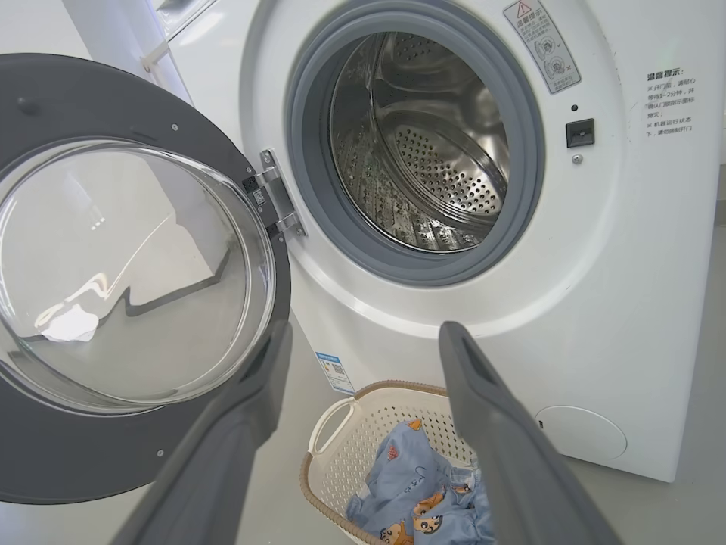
the point at (342, 188) depth from viewpoint - 54 centimeters
dist the point at (401, 150) to the point at (328, 42) - 34 centimeters
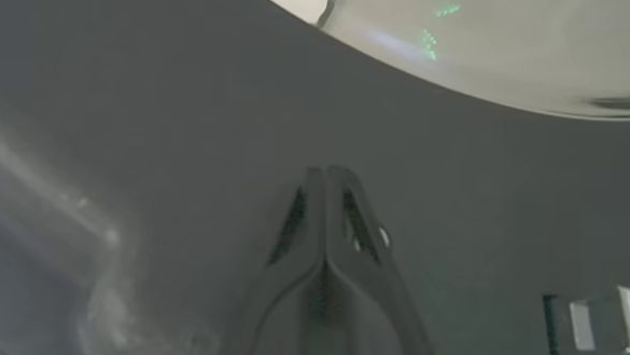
the point at (408, 156) depth from viewpoint - 11 centimeters
dist the point at (218, 11) to the point at (547, 306) - 9 centimeters
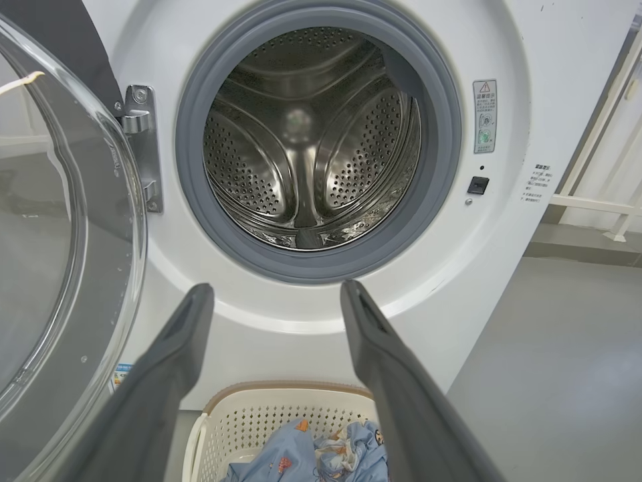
the point at (412, 275) depth from viewpoint - 47 centimeters
dist the point at (309, 450) to the point at (371, 96) - 57 centimeters
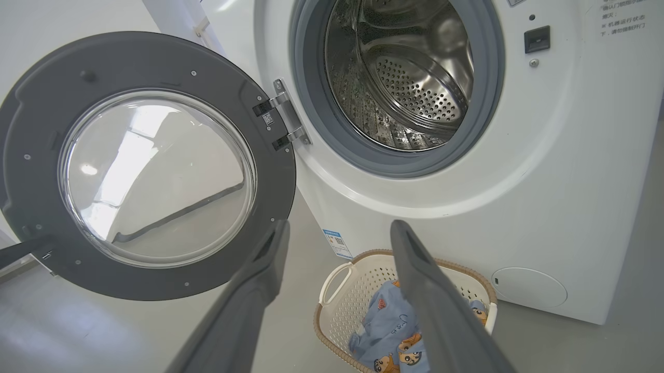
the point at (363, 144) depth from viewpoint - 48 centimeters
dist the point at (351, 246) to the point at (403, 348) - 28 centimeters
